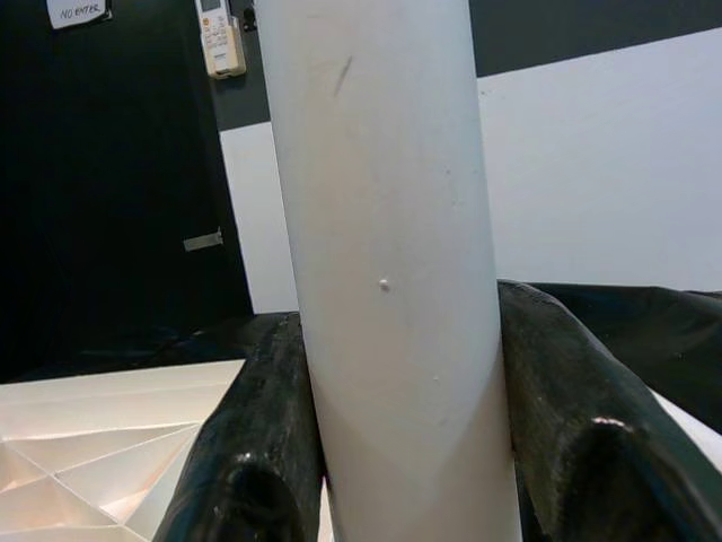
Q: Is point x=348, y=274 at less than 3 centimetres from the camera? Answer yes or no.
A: no
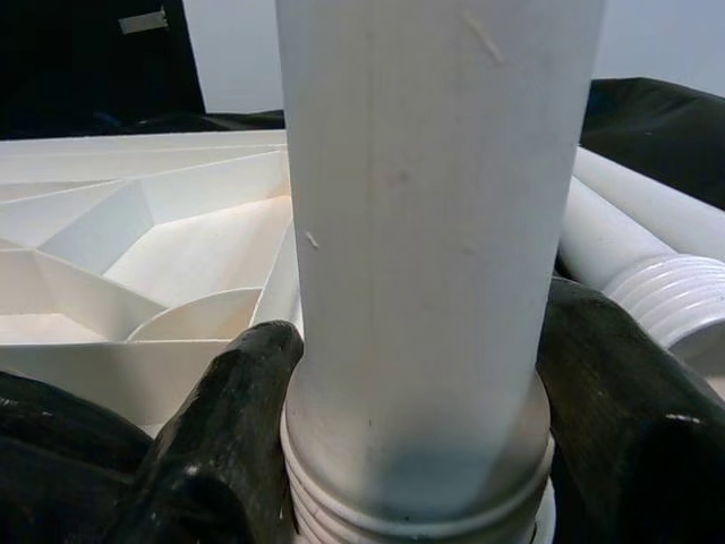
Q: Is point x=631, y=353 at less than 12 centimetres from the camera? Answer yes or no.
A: yes
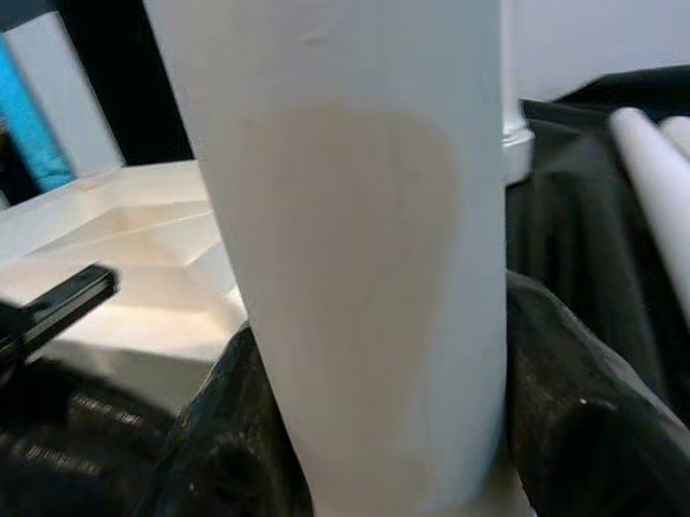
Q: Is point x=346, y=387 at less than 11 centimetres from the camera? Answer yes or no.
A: yes
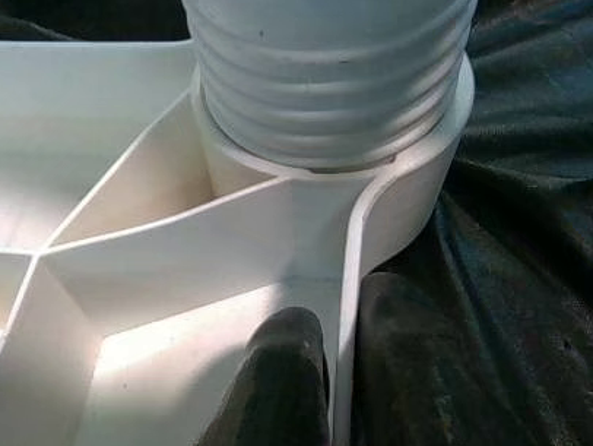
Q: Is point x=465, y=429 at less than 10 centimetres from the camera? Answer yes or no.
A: yes
